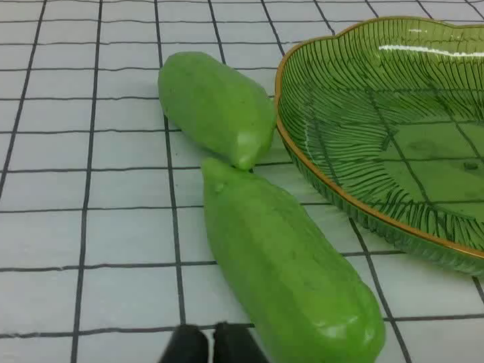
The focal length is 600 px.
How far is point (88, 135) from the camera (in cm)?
38.0
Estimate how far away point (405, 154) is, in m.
0.374
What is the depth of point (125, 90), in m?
0.422
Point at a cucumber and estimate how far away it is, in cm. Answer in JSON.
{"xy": [301, 292], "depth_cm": 23.2}
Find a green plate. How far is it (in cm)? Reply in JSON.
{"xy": [451, 125], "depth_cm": 40.0}
